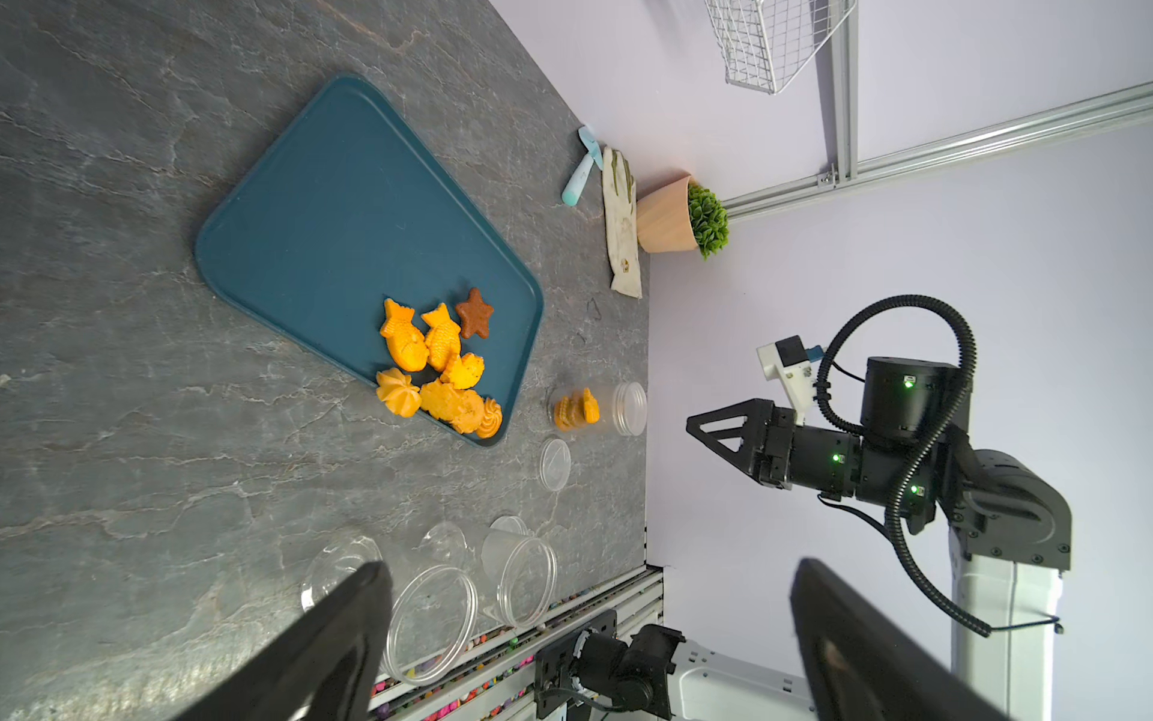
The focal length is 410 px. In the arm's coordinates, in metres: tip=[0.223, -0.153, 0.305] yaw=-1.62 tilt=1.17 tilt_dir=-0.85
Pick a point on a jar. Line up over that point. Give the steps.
Jar: at (574, 401)
Where the gripper would land: (167, 507)
Offset right in the picture ~ 0.371 m
Offset up in the picture ~ 0.092 m
Picture right, in the arm's axes = (cos(yaw), sin(yaw)) = (cos(-1.62), sin(-1.62)) = (-0.049, -0.999)
Picture up, in the arm's axes = (-sin(yaw), cos(yaw)) = (0.999, -0.049)
Move = offset right * picture right + offset up * picture up = 0.371 * (-0.049, -0.999) + 0.092 * (0.999, -0.049) = (0.074, -0.375) m
Goal = tip + move = (0.223, -0.153) + (0.074, -0.375) = (0.297, -0.528) m
Length of the move = sqrt(0.074**2 + (-0.375)**2) = 0.382 m
Already lined up (within 0.02 m)? 0.382 >= 0.02, so no
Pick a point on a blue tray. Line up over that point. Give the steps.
Blue tray: at (346, 226)
Where the gripper would land: (167, 507)
Offset right in the picture ~ 0.072 m
Offset up in the picture ~ 0.200 m
Picture right, in the arm's axes = (cos(yaw), sin(yaw)) = (cos(-1.62), sin(-1.62)) = (-0.049, -0.999)
Picture up, in the arm's axes = (-sin(yaw), cos(yaw)) = (0.999, -0.049)
Move = offset right * picture right + offset up * picture up = 0.072 * (-0.049, -0.999) + 0.200 * (0.999, -0.049) = (0.196, -0.082) m
Goal = tip + move = (0.223, -0.153) + (0.196, -0.082) = (0.419, -0.235) m
Length of the move = sqrt(0.196**2 + (-0.082)**2) = 0.212 m
Already lined up (within 0.02 m)? 0.212 >= 0.02, so no
